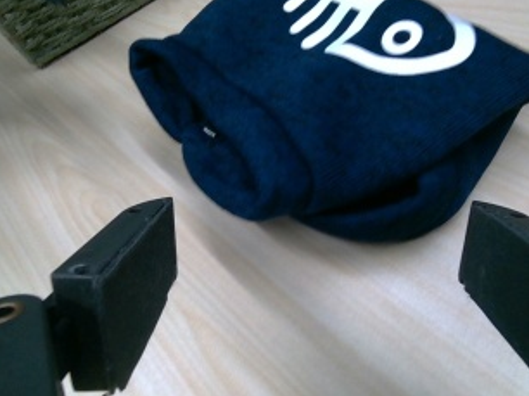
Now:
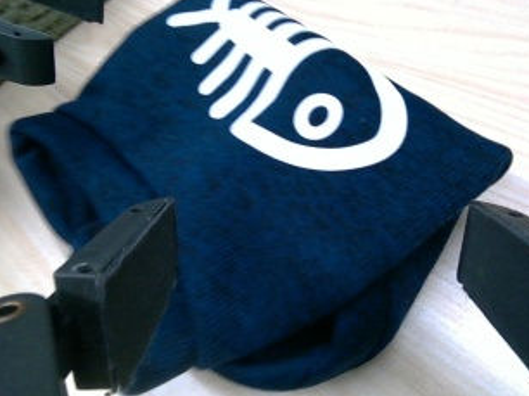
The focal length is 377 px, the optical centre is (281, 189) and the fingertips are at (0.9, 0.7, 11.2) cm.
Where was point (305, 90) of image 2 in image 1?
[390, 19]
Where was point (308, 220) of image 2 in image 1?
[397, 106]
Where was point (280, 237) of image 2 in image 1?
[374, 117]
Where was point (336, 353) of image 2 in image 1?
[421, 203]
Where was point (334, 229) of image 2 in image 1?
[419, 110]
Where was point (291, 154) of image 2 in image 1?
[380, 63]
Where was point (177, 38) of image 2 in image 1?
out of view
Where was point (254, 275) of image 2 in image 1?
[355, 142]
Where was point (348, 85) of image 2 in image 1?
[426, 14]
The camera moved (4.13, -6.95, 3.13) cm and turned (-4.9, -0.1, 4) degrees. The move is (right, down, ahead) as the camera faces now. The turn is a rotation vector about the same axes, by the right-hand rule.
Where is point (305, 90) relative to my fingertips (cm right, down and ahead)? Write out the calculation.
In image 1: (390, 19)
Lens distortion: small
With the camera's turn undone = (390, 19) rotated by (4.9, 0.1, -4) degrees = (382, -29)
Parallax in y = -29 - 90 = -119 px
Pixels from centre = -29 - 189 = -218 px
Depth = (focal length * move down - pixels from centre * move ahead) / parallax = (377 * (-6.95) - (-218) * 3.13) / (-119) = (-2620.15 - (-682.34)) / (-119) = -1937.81 / (-119) = 16.3 cm
Right of the camera = (x - centre x) * depth / focal length = (305 - 281) * 16.3 / 377 = 1.0 cm
Down from the camera = (y - centre y) * depth / focal length = (90 - 189) * 16.3 / 377 = -4.3 cm
From the fingertips = (right, down, depth) - fingertips = (1.0, -4.3, 16.3) - (0.9, 0.7, 11.2) = (0.1, -5.0, 5.1) cm
Would closing now pinch that exact spot? no
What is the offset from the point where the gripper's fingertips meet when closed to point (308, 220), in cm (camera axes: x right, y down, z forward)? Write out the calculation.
In image 1: (397, 106)
Lens distortion: small
With the camera's turn undone = (397, 106) rotated by (4.9, 0.1, -4) degrees = (393, 63)
Parallax in y = 63 - 220 = -157 px
Pixels from centre = 63 - 189 = -126 px
Depth = (focal length * move down - pixels from centre * move ahead) / parallax = (377 * (-6.95) - (-126) * 3.13) / (-157) = (-2620.15 - (-394.38)) / (-157) = -2225.77 / (-157) = 14.2 cm
Right of the camera = (x - centre x) * depth / focal length = (308 - 281) * 14.2 / 377 = 1.0 cm
Down from the camera = (y - centre y) * depth / focal length = (220 - 189) * 14.2 / 377 = 1.2 cm
From the fingertips = (right, down, depth) - fingertips = (1.0, 1.2, 14.2) - (0.9, 0.7, 11.2) = (0.1, 0.5, 3.0) cm
Would closing now pinch that exact spot? no
